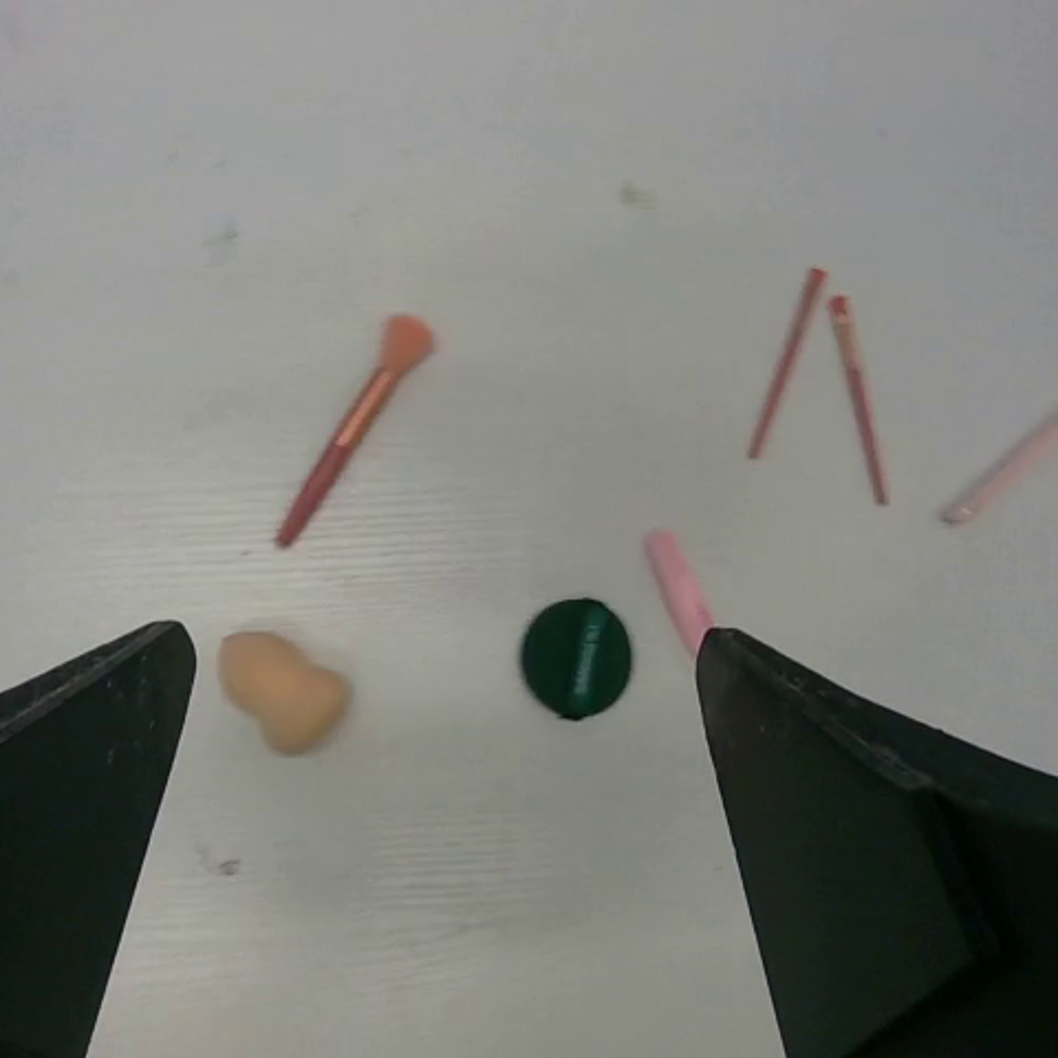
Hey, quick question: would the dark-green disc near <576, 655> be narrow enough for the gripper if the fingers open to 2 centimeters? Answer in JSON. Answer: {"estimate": false}
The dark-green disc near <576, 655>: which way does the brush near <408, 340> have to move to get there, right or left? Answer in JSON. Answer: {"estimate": "right"}
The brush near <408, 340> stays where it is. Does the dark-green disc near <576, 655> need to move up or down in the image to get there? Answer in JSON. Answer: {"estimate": "up"}
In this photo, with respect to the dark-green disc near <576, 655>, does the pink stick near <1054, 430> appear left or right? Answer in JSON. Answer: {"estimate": "right"}
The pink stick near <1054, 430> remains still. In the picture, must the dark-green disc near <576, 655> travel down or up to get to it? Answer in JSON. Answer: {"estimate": "up"}
